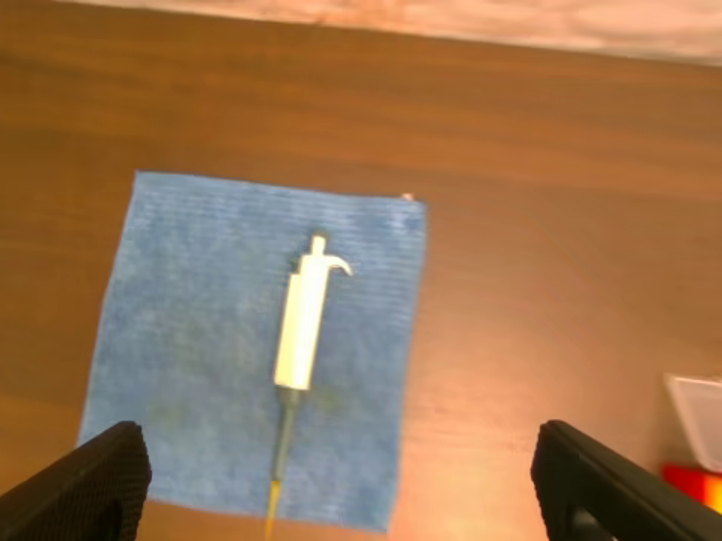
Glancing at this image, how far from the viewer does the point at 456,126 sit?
1.647ft

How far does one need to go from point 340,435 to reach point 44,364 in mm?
289

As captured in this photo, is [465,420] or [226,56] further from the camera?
[226,56]

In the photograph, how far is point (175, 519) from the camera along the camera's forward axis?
16.72 inches

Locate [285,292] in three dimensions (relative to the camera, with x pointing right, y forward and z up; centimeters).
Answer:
(-7.3, 46.2, -2.1)

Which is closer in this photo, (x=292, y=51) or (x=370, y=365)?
(x=370, y=365)

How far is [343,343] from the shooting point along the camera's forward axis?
45.7 centimetres

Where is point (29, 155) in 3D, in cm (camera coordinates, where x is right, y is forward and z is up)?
(-34.1, 47.6, 11.8)

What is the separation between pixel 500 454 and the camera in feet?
1.473

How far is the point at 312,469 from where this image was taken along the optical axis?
436 mm

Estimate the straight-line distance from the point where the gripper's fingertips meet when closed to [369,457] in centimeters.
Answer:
37.0

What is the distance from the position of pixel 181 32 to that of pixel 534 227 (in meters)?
0.420

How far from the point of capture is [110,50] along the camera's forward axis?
501 millimetres

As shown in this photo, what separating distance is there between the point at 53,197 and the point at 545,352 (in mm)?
505

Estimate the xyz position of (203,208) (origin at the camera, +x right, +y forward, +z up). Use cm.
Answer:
(-15.6, 47.2, 6.2)

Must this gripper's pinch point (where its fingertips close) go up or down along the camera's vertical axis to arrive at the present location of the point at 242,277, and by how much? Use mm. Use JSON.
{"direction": "up", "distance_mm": 29}

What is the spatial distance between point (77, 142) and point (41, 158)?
0.040 meters

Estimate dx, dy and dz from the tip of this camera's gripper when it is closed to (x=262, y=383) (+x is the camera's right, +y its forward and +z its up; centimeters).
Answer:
(-8.5, 35.1, -6.9)

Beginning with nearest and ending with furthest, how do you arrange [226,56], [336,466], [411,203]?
[336,466]
[411,203]
[226,56]

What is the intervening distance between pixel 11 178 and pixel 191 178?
0.616 feet

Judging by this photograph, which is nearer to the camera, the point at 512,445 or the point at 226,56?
the point at 512,445

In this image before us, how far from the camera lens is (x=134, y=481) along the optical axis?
9.1 centimetres

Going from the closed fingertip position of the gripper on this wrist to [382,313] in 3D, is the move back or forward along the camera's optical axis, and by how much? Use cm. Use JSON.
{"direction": "forward", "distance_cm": 36.7}

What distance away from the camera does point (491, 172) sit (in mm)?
495

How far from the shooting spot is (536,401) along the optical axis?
0.458m

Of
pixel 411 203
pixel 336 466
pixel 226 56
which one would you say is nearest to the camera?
pixel 336 466

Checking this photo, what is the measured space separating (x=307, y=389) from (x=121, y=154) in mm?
303
